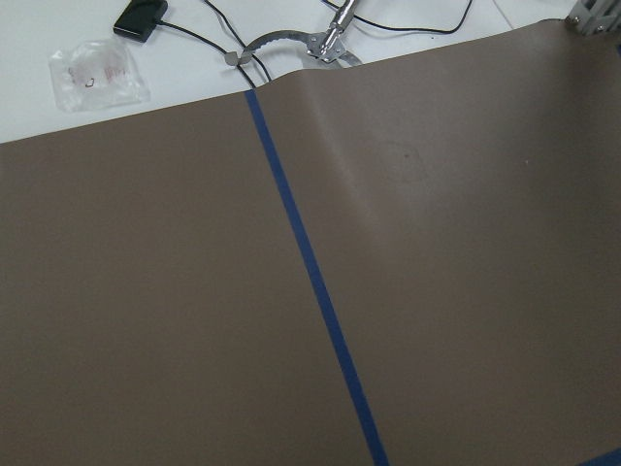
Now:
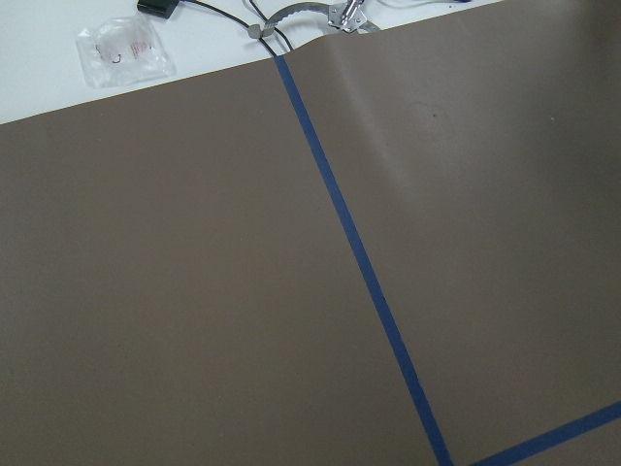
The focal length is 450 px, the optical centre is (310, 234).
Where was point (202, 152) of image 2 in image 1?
[166, 189]
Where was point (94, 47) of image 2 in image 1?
[67, 70]
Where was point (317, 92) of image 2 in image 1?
[288, 129]
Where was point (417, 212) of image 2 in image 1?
[385, 257]
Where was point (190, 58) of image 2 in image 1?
[165, 84]
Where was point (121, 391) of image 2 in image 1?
[66, 445]
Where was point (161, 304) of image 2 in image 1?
[114, 351]
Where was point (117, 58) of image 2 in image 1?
[90, 82]
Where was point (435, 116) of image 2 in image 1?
[407, 156]
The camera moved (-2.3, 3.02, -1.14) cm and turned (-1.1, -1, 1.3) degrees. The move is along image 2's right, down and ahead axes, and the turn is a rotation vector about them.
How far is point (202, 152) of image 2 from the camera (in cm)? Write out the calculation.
In image 1: (166, 189)
Lens distortion: small
Without the rotation = (166, 189) rotated by (1.1, 1, -1.3) degrees = (173, 184)
Shift in y = 184 - 152 = 32 px
Pixels from centre = 184 - 234 = -50 px
Depth = (focal length * move down - pixels from centre * move ahead) / shift = (450 * 3.02 - (-50) * (-1.14)) / 32 = (1359 - 57) / 32 = 1302 / 32 = 40.7 cm
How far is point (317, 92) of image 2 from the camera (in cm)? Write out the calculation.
In image 1: (288, 129)
Lens distortion: small
Without the rotation = (288, 129) rotated by (1.1, 1, -1.3) degrees = (293, 120)
Shift in y = 120 - 92 = 28 px
Pixels from centre = 120 - 234 = -114 px
Depth = (focal length * move down - pixels from centre * move ahead) / shift = (450 * 3.02 - (-114) * (-1.14)) / 28 = (1359 - 129.96) / 28 = 1229.04 / 28 = 43.9 cm
